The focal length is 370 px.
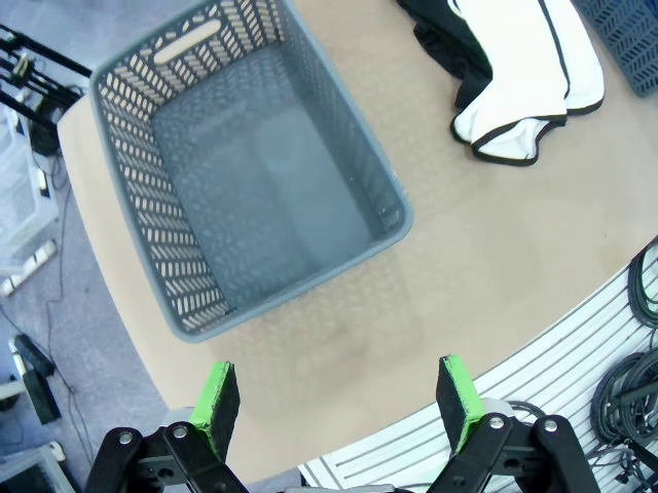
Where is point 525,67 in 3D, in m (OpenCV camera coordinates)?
(0.224, -0.204, 0.341)

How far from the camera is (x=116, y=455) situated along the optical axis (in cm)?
7.8

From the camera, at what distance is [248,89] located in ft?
1.38

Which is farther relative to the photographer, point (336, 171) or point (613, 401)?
point (613, 401)

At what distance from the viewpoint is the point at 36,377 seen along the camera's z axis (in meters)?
1.32

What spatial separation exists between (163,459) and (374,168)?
27.7 cm

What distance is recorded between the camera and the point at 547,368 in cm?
51.6

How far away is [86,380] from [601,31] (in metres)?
2.02

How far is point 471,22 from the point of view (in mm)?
338

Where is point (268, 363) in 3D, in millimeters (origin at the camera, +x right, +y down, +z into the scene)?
(-67, 132, 412)

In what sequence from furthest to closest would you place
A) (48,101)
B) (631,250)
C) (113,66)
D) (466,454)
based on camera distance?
(48,101) > (631,250) > (113,66) > (466,454)

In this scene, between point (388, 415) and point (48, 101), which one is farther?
point (48, 101)

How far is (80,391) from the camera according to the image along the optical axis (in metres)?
1.36

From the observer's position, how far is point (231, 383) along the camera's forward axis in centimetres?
12.9

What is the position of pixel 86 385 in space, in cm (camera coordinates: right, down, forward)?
(-108.7, 62.4, 135.7)

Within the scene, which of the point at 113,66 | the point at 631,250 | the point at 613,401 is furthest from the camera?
the point at 613,401

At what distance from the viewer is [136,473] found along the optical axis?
8.2 centimetres

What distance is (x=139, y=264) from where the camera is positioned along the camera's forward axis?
0.43 metres

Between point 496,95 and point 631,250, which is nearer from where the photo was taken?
point 496,95

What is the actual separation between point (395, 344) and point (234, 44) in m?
0.40

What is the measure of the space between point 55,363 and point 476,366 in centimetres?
181.3

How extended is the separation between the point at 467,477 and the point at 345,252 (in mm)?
334

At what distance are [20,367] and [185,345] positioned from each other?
175.1 cm
